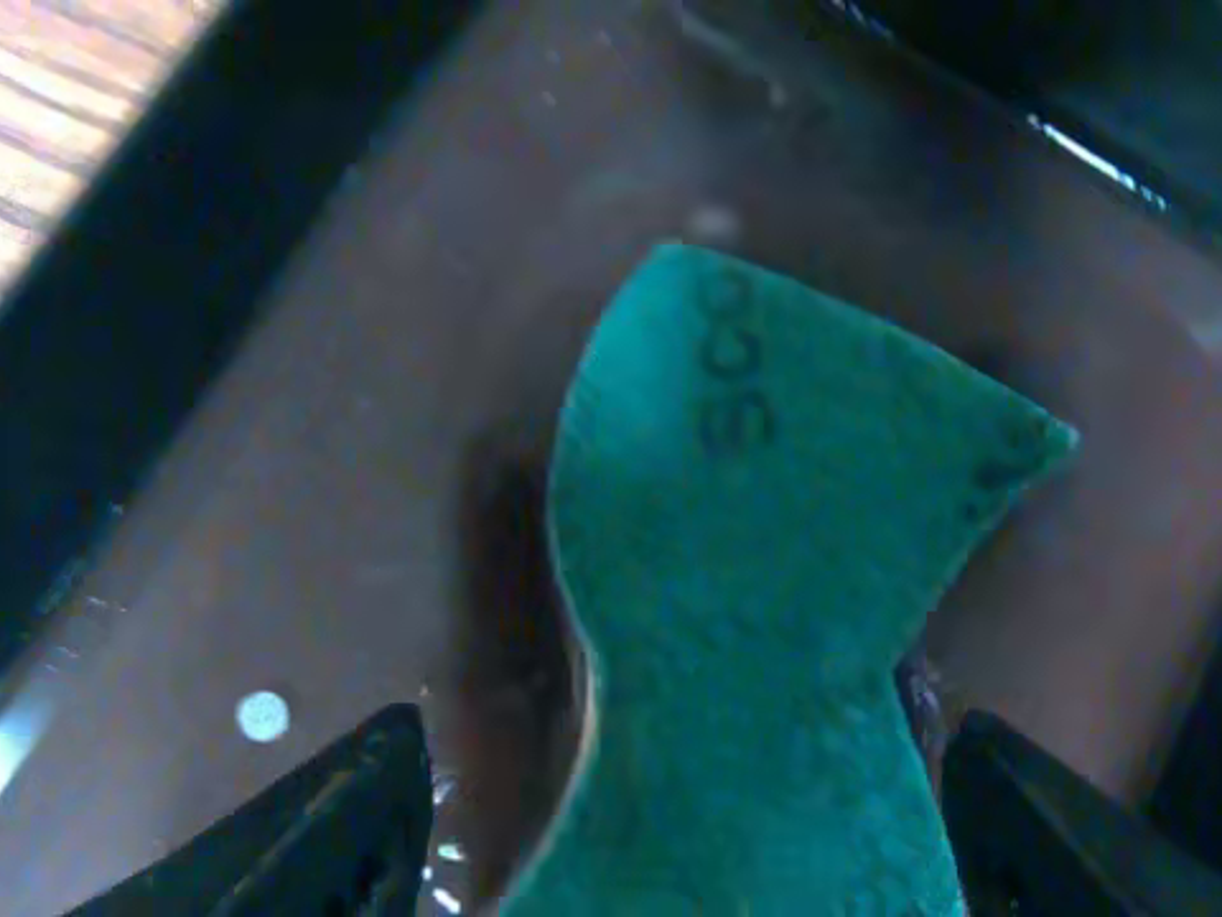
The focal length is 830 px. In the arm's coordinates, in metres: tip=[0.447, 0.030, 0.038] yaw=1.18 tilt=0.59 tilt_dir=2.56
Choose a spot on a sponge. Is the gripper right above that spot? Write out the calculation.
Sponge: pixel (798, 459)
Spot straight below the gripper: (667, 727)
Offset right in the image: about 0.017 m
Offset up in the image: about 0.035 m
Image right, in the arm's axes = (cos(yaw), sin(yaw)) = (cos(1.18), sin(1.18)) = (0.381, 0.925)
Image up, in the arm's axes = (-sin(yaw), cos(yaw)) = (-0.925, 0.381)
Move = offset right * image right + offset up * image up = 0.017 * (0.381, 0.925) + 0.035 * (-0.925, 0.381) = (-0.026, 0.029) m
Goal = tip + move = (0.447, 0.030) + (-0.026, 0.029) = (0.421, 0.059) m
Length of the move = sqrt((-0.026)^2 + 0.029^2) = 0.039 m
Lined up (within 0.02 m)? 0.039 >= 0.02, so no
